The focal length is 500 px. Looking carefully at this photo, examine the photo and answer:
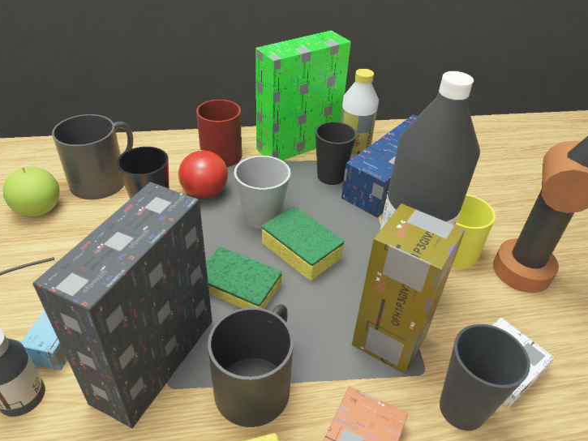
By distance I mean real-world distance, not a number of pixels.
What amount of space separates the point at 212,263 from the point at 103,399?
228 mm

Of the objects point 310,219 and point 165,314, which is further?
point 310,219

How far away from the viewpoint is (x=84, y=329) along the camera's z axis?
1.419ft

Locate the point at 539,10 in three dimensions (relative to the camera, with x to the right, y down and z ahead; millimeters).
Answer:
(531, -455, 1091)

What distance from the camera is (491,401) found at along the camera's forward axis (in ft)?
1.63

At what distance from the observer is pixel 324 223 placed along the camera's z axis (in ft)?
2.62

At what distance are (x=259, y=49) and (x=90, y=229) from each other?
0.39 metres

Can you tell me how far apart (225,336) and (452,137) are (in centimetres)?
32.0

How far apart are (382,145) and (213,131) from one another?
28.3 cm

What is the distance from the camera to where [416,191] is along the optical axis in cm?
55.4

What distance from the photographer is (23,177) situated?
2.430 feet

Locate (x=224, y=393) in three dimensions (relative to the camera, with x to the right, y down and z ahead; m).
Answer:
(-0.071, 0.177, 0.516)

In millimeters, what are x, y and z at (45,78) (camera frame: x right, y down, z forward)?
(-502, -287, 1018)

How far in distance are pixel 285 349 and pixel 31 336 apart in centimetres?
29.3

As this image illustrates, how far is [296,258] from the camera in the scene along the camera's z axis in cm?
70.5

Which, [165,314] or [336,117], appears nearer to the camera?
[165,314]

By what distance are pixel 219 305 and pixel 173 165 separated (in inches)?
12.97

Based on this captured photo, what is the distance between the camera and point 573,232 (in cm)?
81.0

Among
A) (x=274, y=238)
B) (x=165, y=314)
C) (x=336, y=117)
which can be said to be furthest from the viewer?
(x=336, y=117)

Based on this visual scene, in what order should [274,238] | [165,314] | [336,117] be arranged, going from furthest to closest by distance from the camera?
[336,117] → [274,238] → [165,314]

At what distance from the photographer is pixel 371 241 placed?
0.77m

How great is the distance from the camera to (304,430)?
548mm
